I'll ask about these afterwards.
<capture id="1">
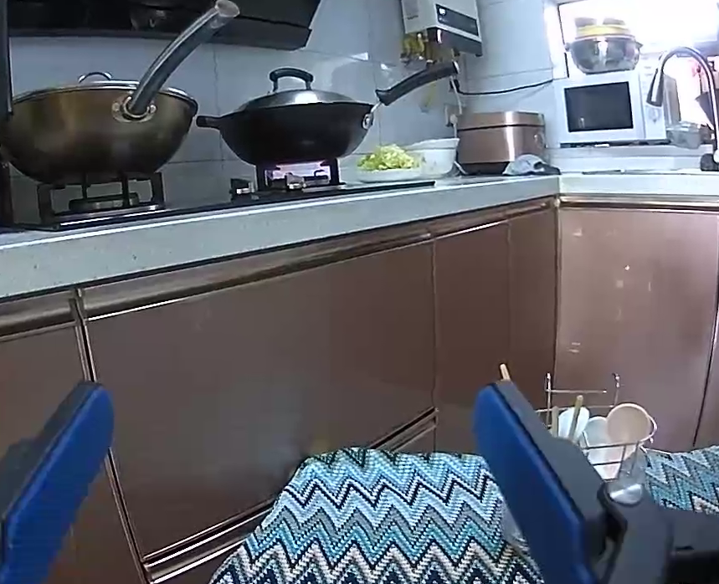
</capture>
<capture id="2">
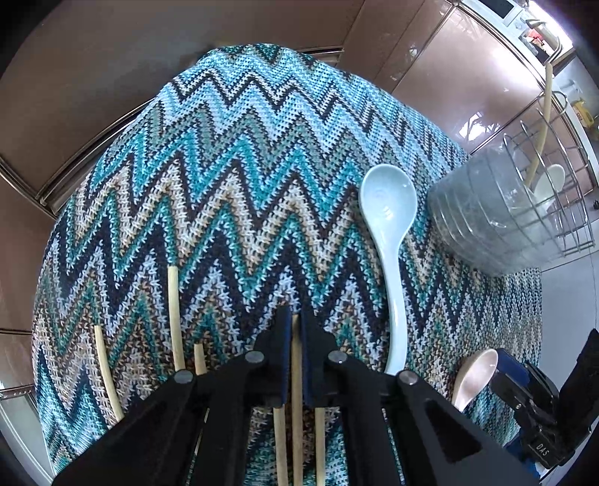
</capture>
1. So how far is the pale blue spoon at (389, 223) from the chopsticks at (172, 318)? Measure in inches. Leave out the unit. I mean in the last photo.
5.7
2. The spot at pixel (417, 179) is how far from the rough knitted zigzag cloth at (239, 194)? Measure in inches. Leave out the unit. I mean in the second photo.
6.3
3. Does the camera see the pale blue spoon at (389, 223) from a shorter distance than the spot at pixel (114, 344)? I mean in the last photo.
nope
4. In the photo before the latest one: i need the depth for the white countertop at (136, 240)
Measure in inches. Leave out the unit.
18.1
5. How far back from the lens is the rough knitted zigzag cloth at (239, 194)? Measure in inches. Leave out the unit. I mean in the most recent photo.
5.3
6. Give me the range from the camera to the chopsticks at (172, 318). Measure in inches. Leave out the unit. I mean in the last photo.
4.1
